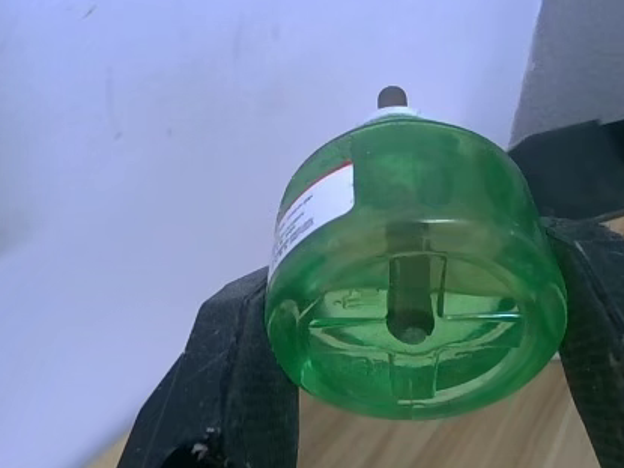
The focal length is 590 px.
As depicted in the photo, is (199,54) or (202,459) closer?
(202,459)

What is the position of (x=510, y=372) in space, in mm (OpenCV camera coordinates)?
(29, 21, 86)

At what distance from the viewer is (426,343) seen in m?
0.084

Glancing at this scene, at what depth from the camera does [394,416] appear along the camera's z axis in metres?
0.092

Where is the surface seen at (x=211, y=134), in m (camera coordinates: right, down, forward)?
(-0.053, -0.053, 0.322)

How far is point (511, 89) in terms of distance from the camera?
2.253 feet

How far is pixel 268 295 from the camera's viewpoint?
0.082 metres

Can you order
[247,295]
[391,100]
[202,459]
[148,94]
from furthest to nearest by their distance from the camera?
[148,94] > [391,100] > [247,295] > [202,459]

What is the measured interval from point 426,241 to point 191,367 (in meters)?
0.033

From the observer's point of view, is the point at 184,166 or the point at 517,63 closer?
the point at 184,166

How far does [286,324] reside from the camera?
0.270 ft

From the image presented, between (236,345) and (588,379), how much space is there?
4.6 cm

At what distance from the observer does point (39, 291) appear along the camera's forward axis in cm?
26.7

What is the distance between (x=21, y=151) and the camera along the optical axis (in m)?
0.229

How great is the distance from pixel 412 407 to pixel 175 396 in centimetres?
3.8

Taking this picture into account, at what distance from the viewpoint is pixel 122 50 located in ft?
0.830
